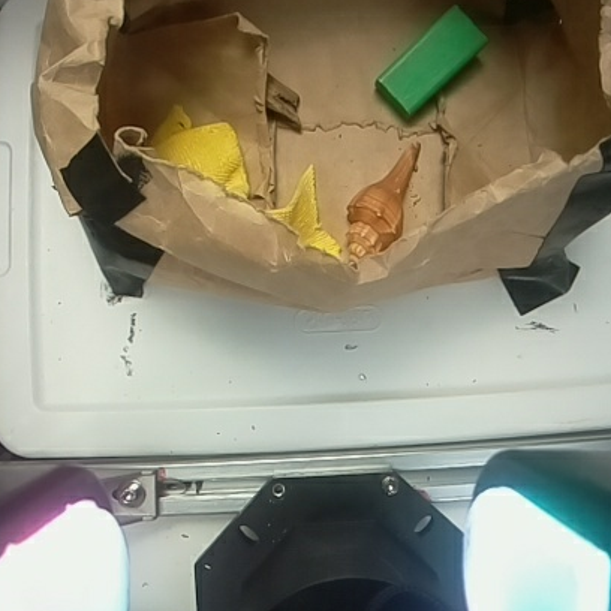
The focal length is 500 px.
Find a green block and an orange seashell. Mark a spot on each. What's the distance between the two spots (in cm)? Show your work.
Green block: at (432, 59), depth ≈ 28.3 cm
Orange seashell: at (379, 202), depth ≈ 26.8 cm
Offset in the image plane ≈ 9.7 cm
Depth offset = 28.3 - 26.8 = 1.5 cm
Straight-line distance = √(offset in the image plane² + depth offset²) = √(9.7² + 1.5²) = 9.8 cm
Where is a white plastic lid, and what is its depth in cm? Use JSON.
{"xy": [328, 385], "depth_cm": 28.2}
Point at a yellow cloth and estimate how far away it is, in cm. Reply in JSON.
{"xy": [207, 150], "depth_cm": 27.4}
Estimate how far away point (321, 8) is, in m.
0.30
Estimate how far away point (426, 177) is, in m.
0.29
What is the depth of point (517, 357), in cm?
27.8
